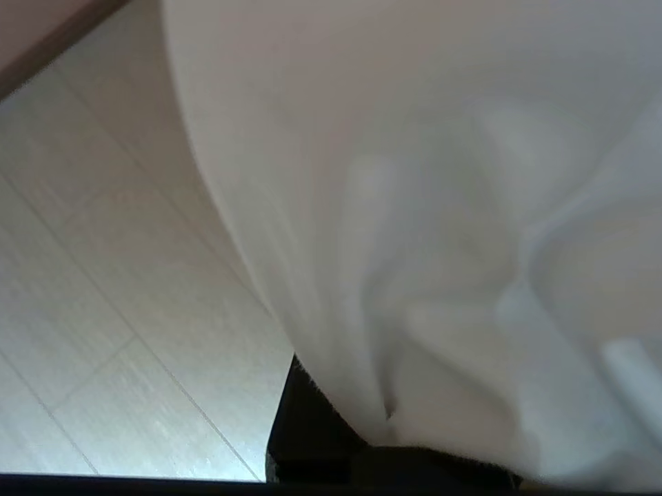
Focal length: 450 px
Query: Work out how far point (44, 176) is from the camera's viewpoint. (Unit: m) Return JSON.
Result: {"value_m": 0.885}
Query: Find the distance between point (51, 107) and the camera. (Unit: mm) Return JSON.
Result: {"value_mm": 875}
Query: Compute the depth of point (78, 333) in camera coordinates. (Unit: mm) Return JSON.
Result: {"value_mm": 848}
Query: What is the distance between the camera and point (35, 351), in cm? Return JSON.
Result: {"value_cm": 84.6}
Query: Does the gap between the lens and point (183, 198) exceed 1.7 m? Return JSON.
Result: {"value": false}
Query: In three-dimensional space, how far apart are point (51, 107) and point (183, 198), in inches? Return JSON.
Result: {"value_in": 12.2}
